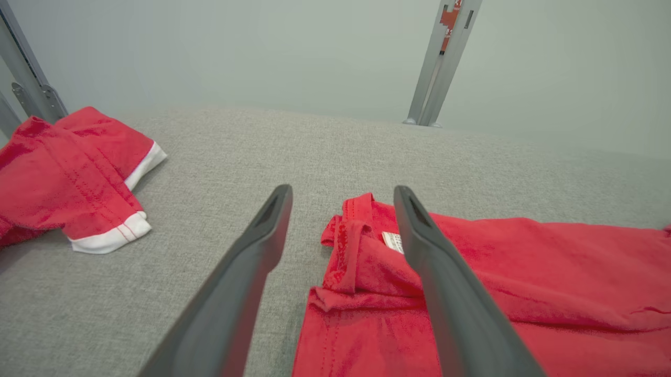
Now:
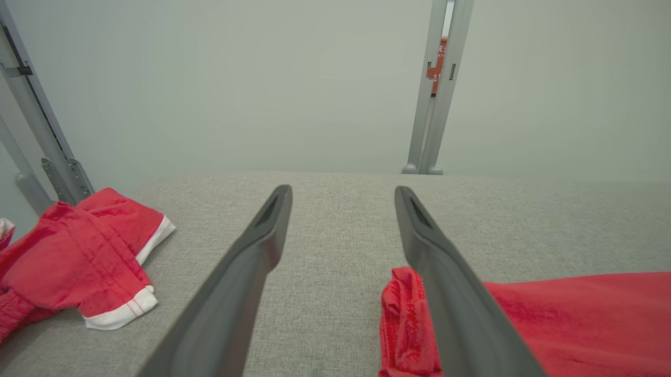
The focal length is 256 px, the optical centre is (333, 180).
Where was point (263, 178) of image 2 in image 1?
[261, 114]
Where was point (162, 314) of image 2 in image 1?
[157, 241]
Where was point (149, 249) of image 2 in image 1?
[138, 175]
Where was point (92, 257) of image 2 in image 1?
[76, 178]
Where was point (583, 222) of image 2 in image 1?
[584, 183]
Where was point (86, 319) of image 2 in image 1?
[72, 241]
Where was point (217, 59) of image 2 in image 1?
out of view
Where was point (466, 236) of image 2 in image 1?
[471, 186]
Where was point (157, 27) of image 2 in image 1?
out of view
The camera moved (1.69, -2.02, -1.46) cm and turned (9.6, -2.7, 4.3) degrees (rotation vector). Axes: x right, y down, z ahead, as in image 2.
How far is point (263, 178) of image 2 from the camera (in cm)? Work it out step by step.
Same point in image 1: (261, 114)
Lens distortion: small
Corrected for the turn = (261, 114) rotated by (-9.6, 2.7, -4.3) degrees = (273, 164)
Disparity in y = 164 - 178 = -14 px
Pixels from centre = 164 - 180 = -16 px
Depth = (focal length * move down - pixels from centre * move ahead) / disparity = (256 * (-2.02) - (-16) * (-1.46)) / (-14) = (-517.12 - 23.36) / (-14) = -540.48 / (-14) = 38.6 cm
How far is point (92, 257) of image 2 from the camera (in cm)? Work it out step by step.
Same point in image 1: (76, 178)
Lens distortion: too large to triangulate
Depth by eye ~ 19.9 cm
